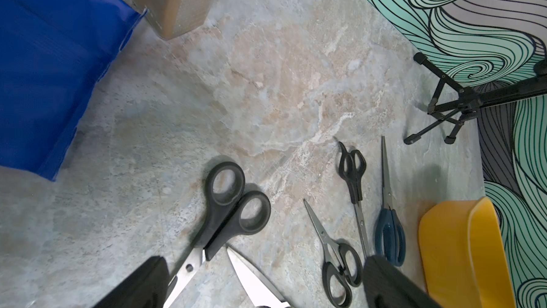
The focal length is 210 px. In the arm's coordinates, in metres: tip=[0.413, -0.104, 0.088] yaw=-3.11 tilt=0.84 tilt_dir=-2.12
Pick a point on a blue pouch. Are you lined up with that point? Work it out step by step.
Blue pouch: at (53, 25)
Where the gripper would land, going straight down: (214, 238)
Offset right in the image ≈ -0.100 m
Offset up in the image ≈ 0.113 m
Image right, in the arm's axes = (cos(yaw), sin(yaw)) = (cos(-3.11), sin(-3.11)) = (-1.000, -0.032)
Image up, in the arm's axes = (-sin(yaw), cos(yaw)) = (0.032, -1.000)
Move = offset right × image right + offset up × image up = -0.100 × (-1.000, -0.032) + 0.113 × (0.032, -1.000) = (0.104, -0.110) m
Target = tip + move = (0.413, -0.104) + (0.104, -0.110) = (0.517, -0.214) m
Length of the move = √(0.104² + (-0.110)²) = 0.151 m
Lined up (within 0.02 m)? 0.151 ≥ 0.02, so no
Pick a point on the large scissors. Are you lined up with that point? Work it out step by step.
Large scissors: at (225, 224)
Where the gripper would land, going straight down: (214, 238)
Offset right in the image ≈ 0.007 m
Offset up in the image ≈ 0.009 m
Image right, in the arm's axes = (cos(yaw), sin(yaw)) = (cos(-3.11), sin(-3.11)) = (-1.000, -0.032)
Image up, in the arm's axes = (-sin(yaw), cos(yaw)) = (0.032, -1.000)
Move = offset right × image right + offset up × image up = 0.007 × (-1.000, -0.032) + 0.009 × (0.032, -1.000) = (-0.007, -0.009) m
Target = tip + move = (0.413, -0.104) + (-0.007, -0.009) = (0.406, -0.113) m
Length of the move = √((-0.007)² + (-0.009)²) = 0.011 m
Lined up (within 0.02 m)? 0.011 < 0.02, so yes
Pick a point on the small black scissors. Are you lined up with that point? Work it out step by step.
Small black scissors: at (335, 267)
Where the gripper would land, going straight down: (214, 238)
Offset right in the image ≈ 0.141 m
Offset up in the image ≈ -0.042 m
Image right, in the arm's axes = (cos(yaw), sin(yaw)) = (cos(-3.11), sin(-3.11)) = (-1.000, -0.032)
Image up, in the arm's axes = (-sin(yaw), cos(yaw)) = (0.032, -1.000)
Move = offset right × image right + offset up × image up = 0.141 × (-1.000, -0.032) + (-0.042) × (0.032, -1.000) = (-0.142, 0.037) m
Target = tip + move = (0.413, -0.104) + (-0.142, 0.037) = (0.271, -0.067) m
Length of the move = √((-0.142)² + 0.037²) = 0.147 m
Lined up (within 0.02 m)? 0.147 ≥ 0.02, so no
